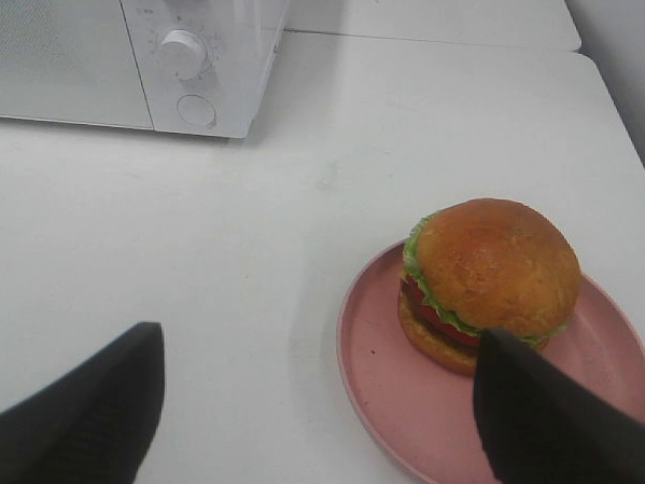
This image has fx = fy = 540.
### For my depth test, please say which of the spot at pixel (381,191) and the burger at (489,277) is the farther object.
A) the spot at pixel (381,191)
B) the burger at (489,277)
A) the spot at pixel (381,191)

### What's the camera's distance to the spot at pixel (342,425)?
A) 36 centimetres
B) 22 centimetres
A) 36 centimetres

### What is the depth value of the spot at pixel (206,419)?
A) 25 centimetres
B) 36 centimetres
B) 36 centimetres

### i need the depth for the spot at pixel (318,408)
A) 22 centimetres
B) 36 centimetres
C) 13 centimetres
B) 36 centimetres

